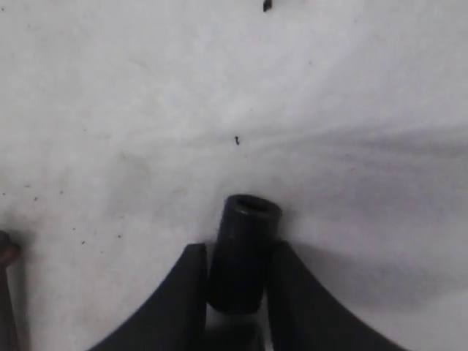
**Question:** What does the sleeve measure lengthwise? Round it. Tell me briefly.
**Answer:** Physically, the sleeve is about 4 cm in length.

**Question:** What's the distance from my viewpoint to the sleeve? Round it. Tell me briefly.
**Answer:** The range from the camera to the sleeve is 10 cm.

